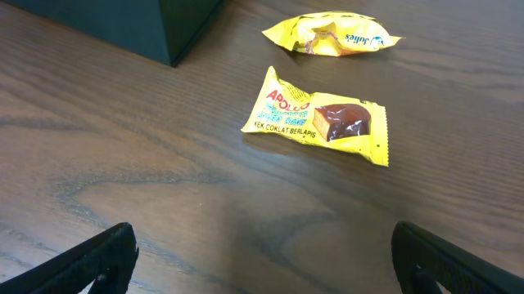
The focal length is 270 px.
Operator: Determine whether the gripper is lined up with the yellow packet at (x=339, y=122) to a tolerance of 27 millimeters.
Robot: nope
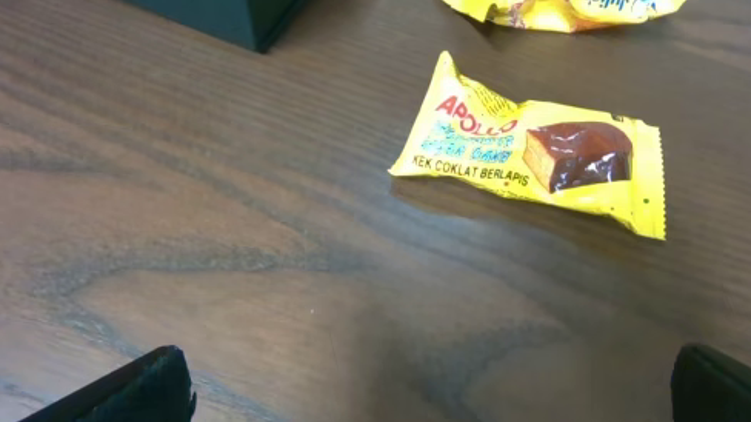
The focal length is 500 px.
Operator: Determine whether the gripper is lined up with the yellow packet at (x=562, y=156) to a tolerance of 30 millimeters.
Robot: nope
